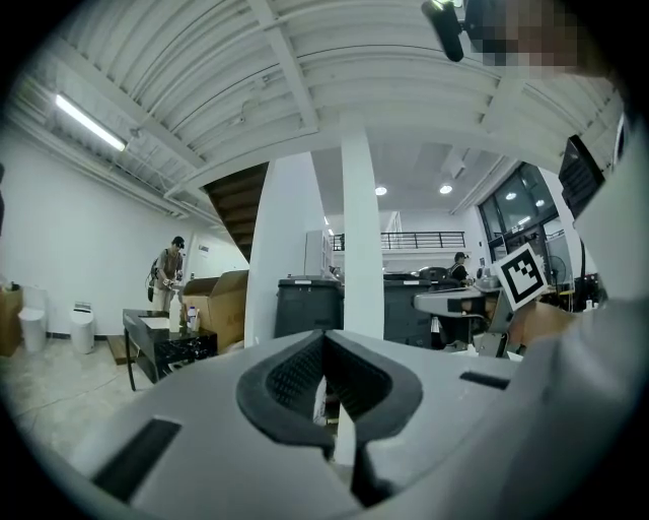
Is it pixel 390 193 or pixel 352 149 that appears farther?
pixel 390 193

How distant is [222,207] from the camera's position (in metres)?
2.423

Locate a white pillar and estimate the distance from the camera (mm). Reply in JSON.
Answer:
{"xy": [362, 235], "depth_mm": 883}

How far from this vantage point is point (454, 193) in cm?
501.5

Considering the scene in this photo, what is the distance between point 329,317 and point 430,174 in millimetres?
6043

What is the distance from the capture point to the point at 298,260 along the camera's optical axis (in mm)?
2193

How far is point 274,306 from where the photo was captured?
1.499 m

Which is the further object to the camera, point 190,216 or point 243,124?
point 190,216

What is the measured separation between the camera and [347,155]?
3.476ft

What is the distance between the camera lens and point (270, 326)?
4.582 feet

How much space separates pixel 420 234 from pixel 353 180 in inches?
256.88

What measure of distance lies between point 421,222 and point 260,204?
6.916 metres

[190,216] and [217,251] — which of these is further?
[217,251]

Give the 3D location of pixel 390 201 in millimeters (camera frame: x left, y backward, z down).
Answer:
(-2856, -5882, -2303)

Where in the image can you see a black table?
(163, 344)

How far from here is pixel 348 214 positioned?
3.074 ft

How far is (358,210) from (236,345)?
64.05 inches

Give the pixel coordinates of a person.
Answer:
[167, 269]

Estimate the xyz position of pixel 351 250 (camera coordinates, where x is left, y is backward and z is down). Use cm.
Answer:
(-16.7, -87.7, -3.6)

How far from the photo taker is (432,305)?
0.621ft
